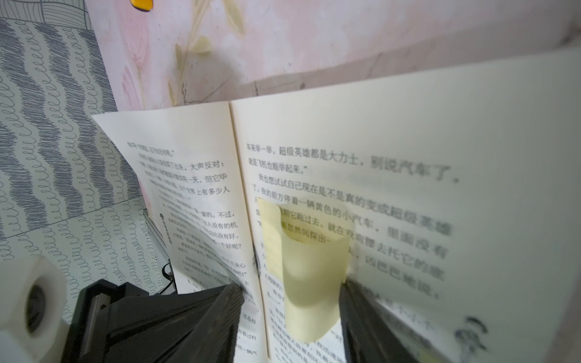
fingertips → the open book located at (195, 188) (cm): 7.9
